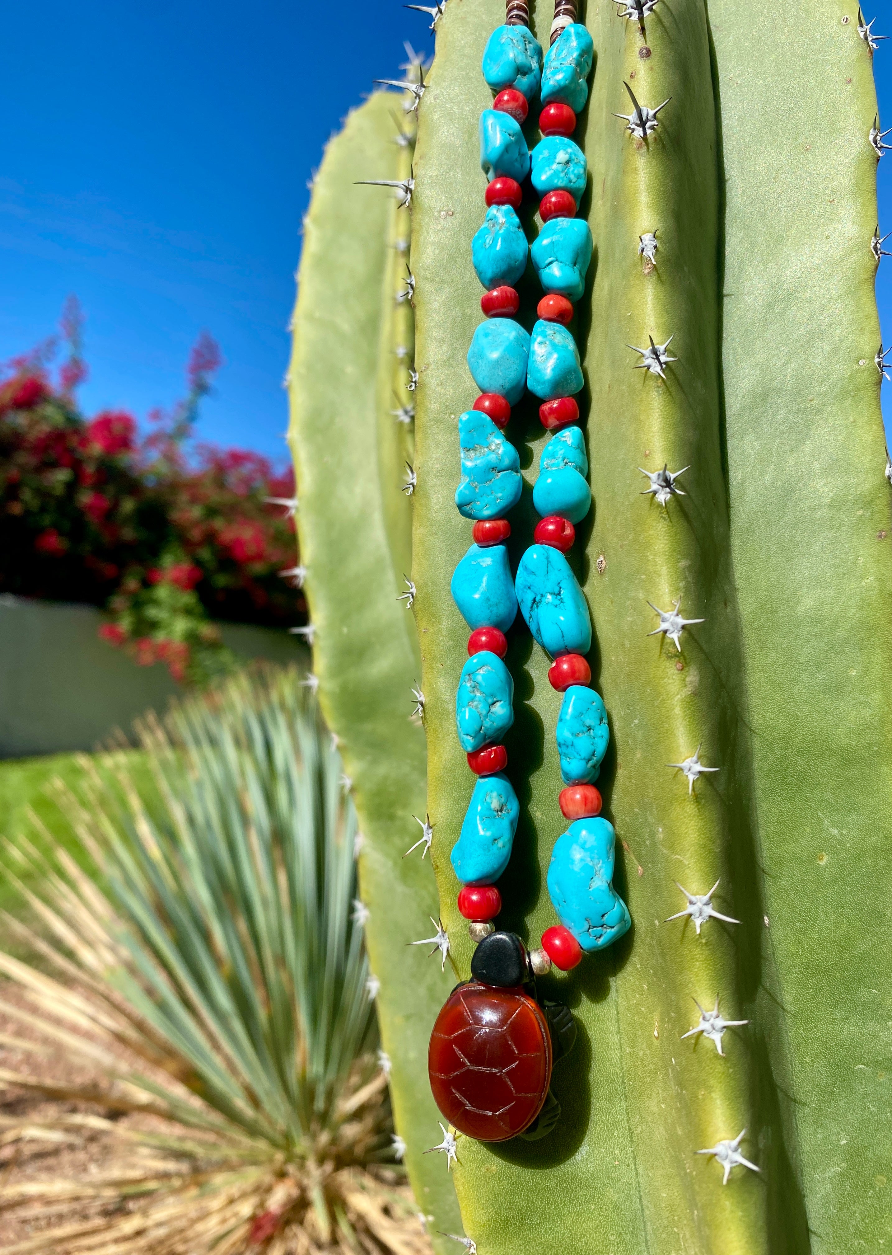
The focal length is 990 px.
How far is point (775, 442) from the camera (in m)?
0.247
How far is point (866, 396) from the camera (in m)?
0.238
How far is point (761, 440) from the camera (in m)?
0.248
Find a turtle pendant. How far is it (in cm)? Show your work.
Location: (498, 1048)
Edge pixels: (493, 1141), (503, 933)
Apparent size = sqrt((503 - 493)^2 + (1141 - 933)^2) = 208 px
Physical size ≈ 4.7 cm
Depth = focal length * physical size / apparent size = 990 * 4.7 / 208 = 22.4 cm
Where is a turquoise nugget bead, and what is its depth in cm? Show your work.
Location: (587, 884)
Edge pixels: (577, 820), (597, 949)
Apparent size = sqrt((597 - 577)^2 + (949 - 820)^2) = 131 px
Physical size ≈ 2.9 cm
Depth = focal length * physical size / apparent size = 990 * 2.9 / 131 = 21.9 cm
